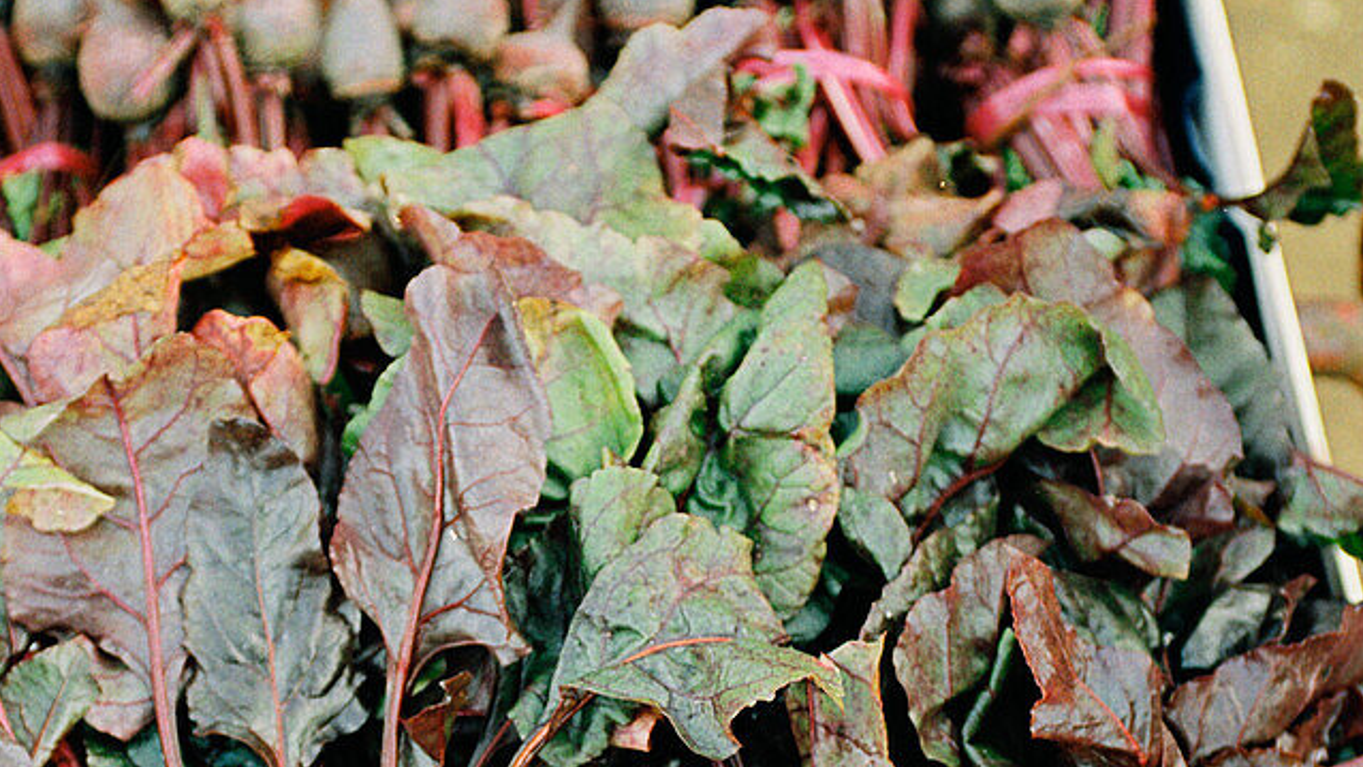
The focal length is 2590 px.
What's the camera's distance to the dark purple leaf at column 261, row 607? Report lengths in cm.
79.6 cm
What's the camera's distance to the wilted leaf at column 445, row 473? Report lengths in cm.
78.3 cm
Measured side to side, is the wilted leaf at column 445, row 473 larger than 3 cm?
Yes
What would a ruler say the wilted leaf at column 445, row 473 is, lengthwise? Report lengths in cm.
11.8 cm
